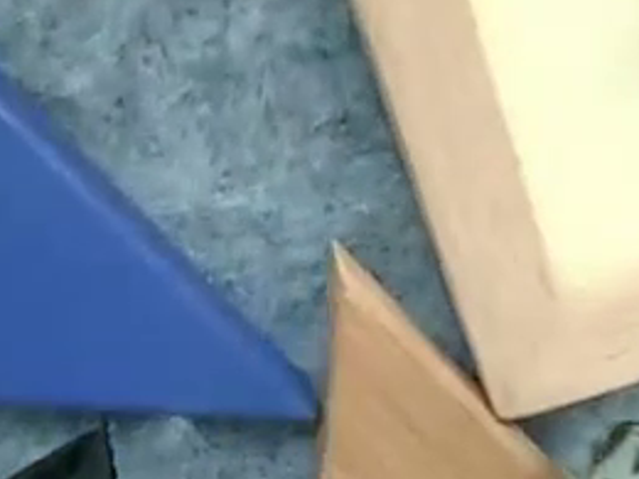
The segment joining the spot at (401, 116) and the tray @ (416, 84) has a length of 0.3 cm.
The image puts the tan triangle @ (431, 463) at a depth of 11.8 cm.
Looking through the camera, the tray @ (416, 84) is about 10.8 cm away.
